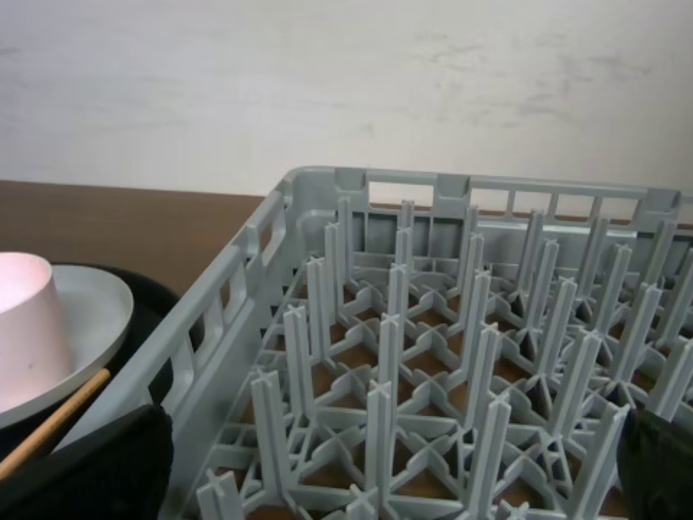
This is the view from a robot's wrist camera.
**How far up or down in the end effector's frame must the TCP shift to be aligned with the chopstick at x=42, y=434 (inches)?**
Down: 5.4 in.

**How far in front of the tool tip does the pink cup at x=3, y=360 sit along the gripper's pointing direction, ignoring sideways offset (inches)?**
6.0 in.

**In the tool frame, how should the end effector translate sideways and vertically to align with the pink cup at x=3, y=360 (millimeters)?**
Left: 233 mm, down: 99 mm.

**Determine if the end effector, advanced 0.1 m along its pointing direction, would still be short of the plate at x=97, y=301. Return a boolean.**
True

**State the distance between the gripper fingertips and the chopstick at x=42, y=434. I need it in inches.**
11.2 in.

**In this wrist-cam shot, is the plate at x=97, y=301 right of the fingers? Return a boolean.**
False

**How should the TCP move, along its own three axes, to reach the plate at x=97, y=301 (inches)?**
Left: 9.9 in, down: 4.9 in, forward: 10.6 in.

